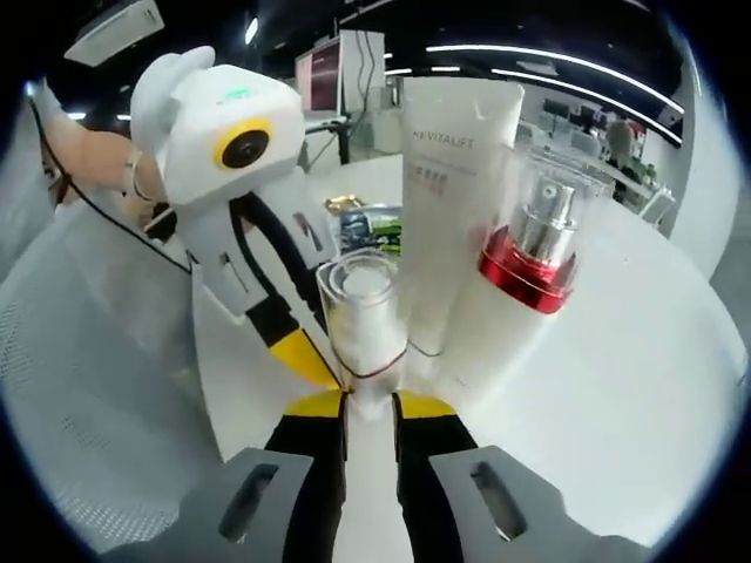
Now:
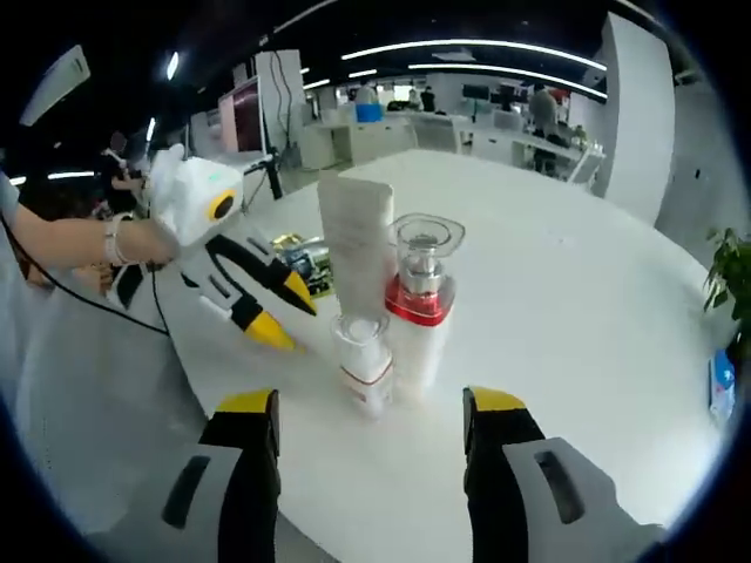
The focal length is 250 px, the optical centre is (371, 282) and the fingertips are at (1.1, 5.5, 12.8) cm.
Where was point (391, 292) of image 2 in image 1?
[492, 243]
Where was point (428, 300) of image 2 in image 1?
[546, 267]
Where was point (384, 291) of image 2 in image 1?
[481, 241]
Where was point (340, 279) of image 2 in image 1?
[415, 226]
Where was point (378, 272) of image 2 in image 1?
[477, 215]
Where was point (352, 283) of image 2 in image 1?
[434, 230]
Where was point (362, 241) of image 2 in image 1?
[461, 164]
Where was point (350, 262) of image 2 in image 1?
[438, 199]
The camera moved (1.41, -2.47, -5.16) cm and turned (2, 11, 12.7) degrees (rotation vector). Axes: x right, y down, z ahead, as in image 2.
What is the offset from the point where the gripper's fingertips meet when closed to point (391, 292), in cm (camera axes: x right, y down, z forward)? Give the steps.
In image 1: (492, 243)
Lens distortion: small
With the camera's turn undone = (492, 243) rotated by (-2, -11, -12.7) degrees = (428, 235)
Parallax in y = 235 - 292 = -57 px
Pixels from centre = 235 - 282 = -47 px
Depth = (focal length · move down - pixels from centre · move ahead) / parallax = (250 · (-2.47) - (-47) · (-5.16)) / (-57) = (-617.5 - 242.52) / (-57) = -860.02 / (-57) = 15.1 cm
Right of the camera = (x - centre x) · depth / focal length = (391 - 371) · 15.1 / 250 = 1.2 cm
Down from the camera = (y - centre y) · depth / focal length = (292 - 282) · 15.1 / 250 = 0.6 cm
Offset = (right, down, depth) - fingertips = (1.2, 0.6, 15.1) - (1.1, 5.5, 12.8) = (0.1, -4.9, 2.3) cm
Between the fingers? no
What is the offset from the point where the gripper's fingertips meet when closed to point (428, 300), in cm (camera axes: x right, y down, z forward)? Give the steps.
In image 1: (546, 267)
Lens distortion: too large to triangulate
Depth by eye ≈ 13.4 cm
Right of the camera = (x - centre x) · depth / focal length = (428 - 371) · 13.4 / 250 = 3.1 cm
Down from the camera = (y - centre y) · depth / focal length = (300 - 282) · 13.4 / 250 = 1.0 cm
Offset = (right, down, depth) - fingertips = (3.1, 1.0, 13.4) - (1.1, 5.5, 12.8) = (2.0, -4.5, 0.6) cm
Between the fingers? no
